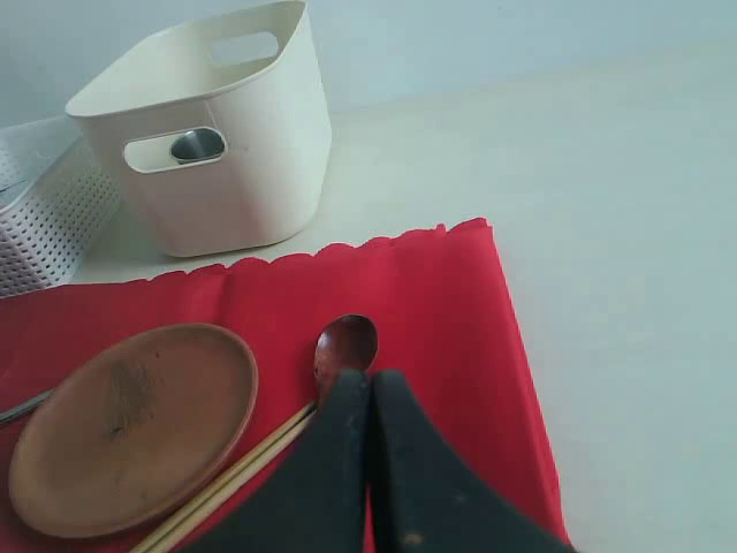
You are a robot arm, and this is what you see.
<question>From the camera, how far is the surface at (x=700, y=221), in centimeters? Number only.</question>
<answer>39.4</answer>
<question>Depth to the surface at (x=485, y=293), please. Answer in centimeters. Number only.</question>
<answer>36.9</answer>
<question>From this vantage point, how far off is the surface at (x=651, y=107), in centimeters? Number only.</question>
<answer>53.5</answer>
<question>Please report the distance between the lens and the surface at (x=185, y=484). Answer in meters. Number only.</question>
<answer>0.303</answer>
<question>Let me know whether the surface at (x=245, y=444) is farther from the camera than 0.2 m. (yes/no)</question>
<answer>yes</answer>
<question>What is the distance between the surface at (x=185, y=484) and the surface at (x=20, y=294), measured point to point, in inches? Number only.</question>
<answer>12.0</answer>
